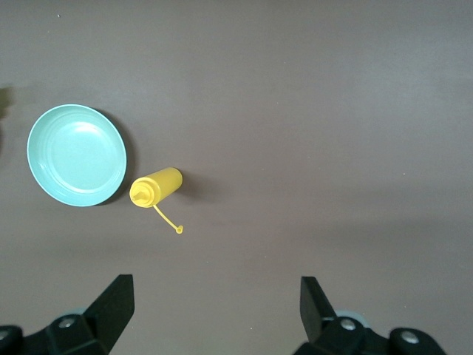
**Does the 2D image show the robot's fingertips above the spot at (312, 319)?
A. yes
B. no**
A

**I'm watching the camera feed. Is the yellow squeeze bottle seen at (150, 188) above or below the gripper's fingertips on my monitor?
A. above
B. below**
A

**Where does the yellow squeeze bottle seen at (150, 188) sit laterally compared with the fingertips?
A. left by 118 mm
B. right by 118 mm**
A

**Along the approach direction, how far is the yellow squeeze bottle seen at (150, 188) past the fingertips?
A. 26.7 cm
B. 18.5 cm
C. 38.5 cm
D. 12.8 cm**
A

